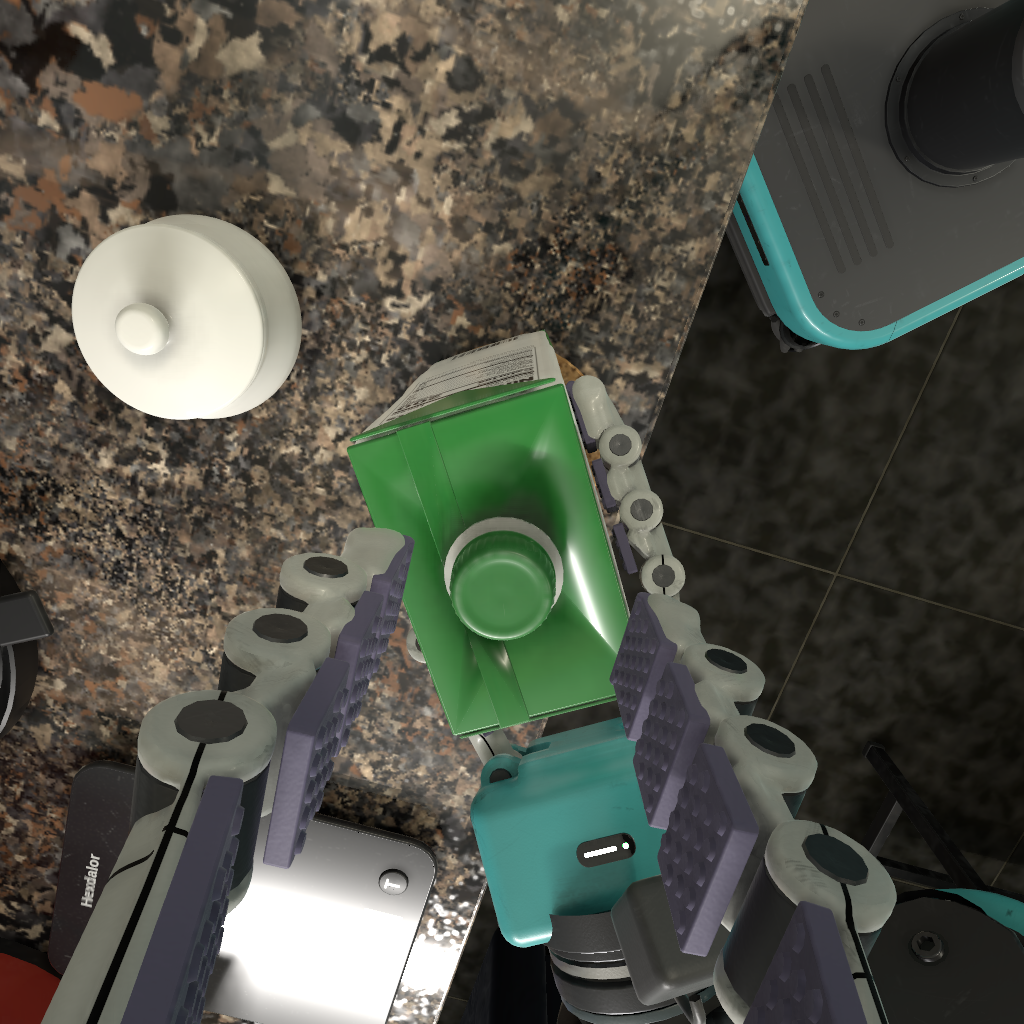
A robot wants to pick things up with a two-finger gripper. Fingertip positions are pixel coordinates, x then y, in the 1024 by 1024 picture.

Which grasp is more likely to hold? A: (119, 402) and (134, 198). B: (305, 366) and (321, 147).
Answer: A

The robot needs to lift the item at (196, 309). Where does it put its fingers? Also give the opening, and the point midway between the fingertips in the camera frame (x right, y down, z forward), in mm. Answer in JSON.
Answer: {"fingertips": [[154, 206], [190, 420]], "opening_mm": 90, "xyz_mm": [-147, -84, 329]}

